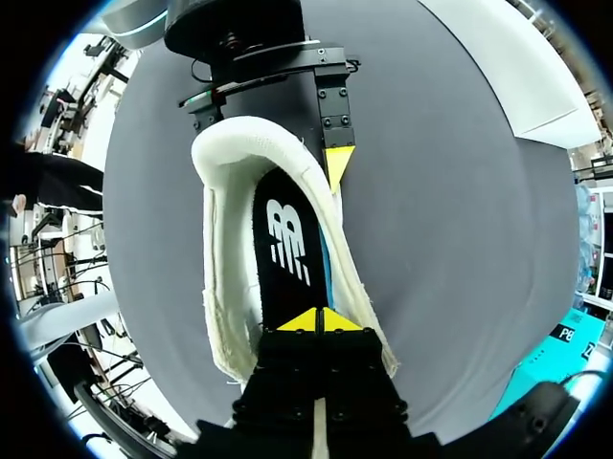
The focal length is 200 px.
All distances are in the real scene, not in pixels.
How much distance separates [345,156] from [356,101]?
0.092 m

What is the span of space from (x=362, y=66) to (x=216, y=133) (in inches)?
8.03

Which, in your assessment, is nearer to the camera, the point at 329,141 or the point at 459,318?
the point at 329,141

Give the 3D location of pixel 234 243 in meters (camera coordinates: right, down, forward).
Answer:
(-0.053, 0.005, 0.116)

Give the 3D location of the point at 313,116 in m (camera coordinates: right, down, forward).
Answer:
(-0.007, -0.116, 0.171)

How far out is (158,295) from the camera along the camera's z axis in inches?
7.42

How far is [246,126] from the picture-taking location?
0.065 m

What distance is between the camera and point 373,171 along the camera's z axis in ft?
0.562

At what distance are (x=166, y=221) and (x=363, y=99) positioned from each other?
0.837 feet

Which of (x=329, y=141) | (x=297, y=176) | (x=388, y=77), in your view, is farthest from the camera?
(x=388, y=77)

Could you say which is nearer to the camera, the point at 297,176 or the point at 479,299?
the point at 297,176

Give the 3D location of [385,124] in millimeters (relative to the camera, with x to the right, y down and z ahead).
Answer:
(63, -108, 168)

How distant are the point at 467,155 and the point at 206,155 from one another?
23.6cm

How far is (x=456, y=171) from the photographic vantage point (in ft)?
0.547

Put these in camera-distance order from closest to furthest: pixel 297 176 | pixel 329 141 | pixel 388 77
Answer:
pixel 297 176 → pixel 329 141 → pixel 388 77

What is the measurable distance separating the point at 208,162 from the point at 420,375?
0.284 meters

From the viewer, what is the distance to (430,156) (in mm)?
168

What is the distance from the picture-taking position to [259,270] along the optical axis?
0.133m

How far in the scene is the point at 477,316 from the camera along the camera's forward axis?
6.76 inches

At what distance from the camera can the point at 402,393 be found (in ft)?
0.591

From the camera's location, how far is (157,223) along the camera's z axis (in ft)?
0.604

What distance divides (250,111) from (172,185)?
122 mm

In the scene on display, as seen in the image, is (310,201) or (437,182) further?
(437,182)
